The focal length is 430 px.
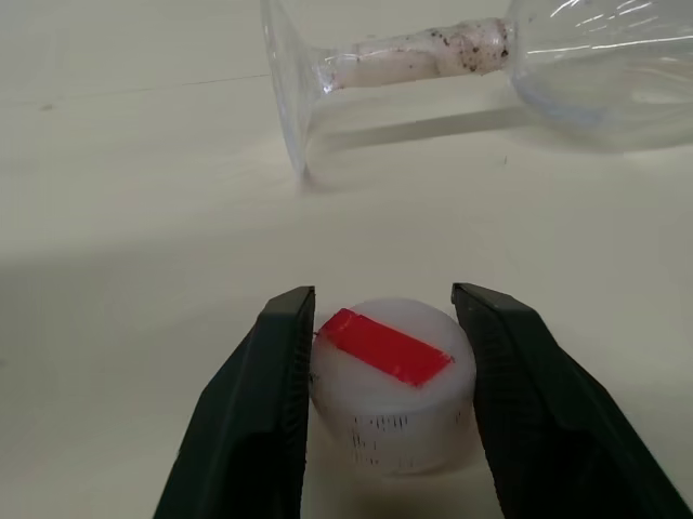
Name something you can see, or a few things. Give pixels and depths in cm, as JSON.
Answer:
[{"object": "cap", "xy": [392, 400], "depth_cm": 7.7}]

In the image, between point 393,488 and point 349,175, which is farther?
point 349,175

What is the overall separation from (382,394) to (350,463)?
23 millimetres

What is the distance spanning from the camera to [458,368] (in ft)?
0.266

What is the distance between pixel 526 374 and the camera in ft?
0.216

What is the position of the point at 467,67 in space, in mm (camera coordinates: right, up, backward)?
(48, 74, -163)

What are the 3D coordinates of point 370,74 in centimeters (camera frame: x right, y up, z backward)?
(1.1, 7.3, -16.7)

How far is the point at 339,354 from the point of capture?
0.086 m

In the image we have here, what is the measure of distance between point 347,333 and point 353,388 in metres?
0.012

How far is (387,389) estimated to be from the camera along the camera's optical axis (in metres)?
0.078

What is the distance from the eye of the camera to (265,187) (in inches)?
6.53

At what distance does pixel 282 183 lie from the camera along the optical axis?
0.547 ft

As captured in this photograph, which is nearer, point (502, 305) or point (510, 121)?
point (502, 305)

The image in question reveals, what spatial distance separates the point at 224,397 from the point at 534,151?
0.496ft

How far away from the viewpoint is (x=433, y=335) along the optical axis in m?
0.087

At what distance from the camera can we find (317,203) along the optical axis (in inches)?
6.26

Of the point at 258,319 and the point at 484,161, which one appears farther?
the point at 484,161

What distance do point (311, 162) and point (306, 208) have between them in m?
0.025
